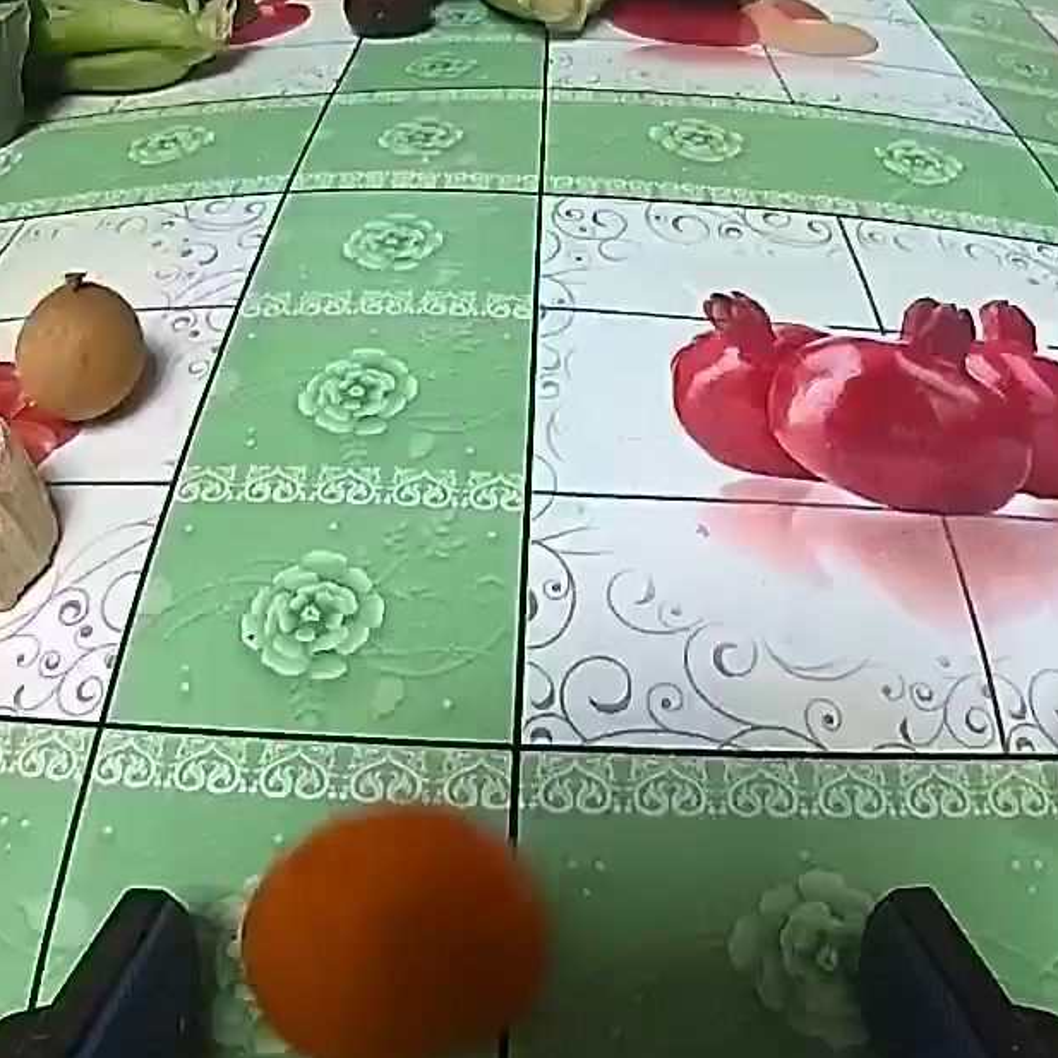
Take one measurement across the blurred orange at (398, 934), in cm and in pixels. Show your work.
True size ~ 3.5 cm
Edge pixels: (243, 987), (537, 887)
Size in pixels = sqrt((537 - 243)**2 + (987 - 887)**2) = 311 px
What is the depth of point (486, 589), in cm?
15.6
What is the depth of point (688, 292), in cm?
20.1
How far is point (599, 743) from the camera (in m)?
0.139
